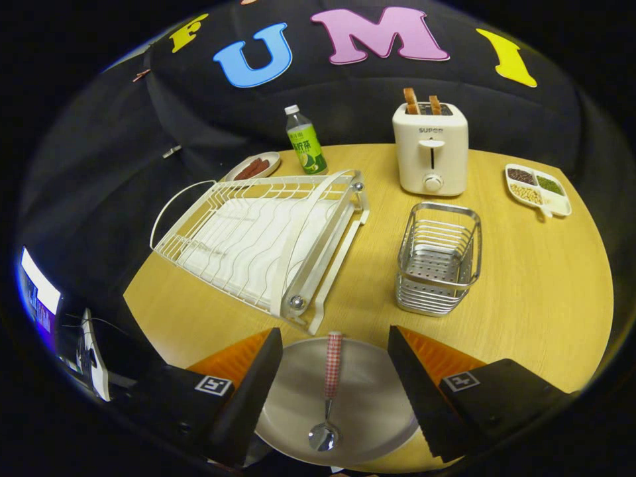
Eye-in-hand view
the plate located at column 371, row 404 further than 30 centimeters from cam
Nope.
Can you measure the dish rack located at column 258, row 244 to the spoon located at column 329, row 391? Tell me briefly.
Roughly 30.5 centimeters in a straight line.
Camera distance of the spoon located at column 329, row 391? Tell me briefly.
17.1 centimeters.
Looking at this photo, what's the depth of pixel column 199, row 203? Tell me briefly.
Approximately 47.4 centimeters.
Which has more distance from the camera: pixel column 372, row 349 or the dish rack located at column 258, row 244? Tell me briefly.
The farther one is the dish rack located at column 258, row 244.
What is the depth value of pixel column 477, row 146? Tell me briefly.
About 48.2 centimeters from the camera.
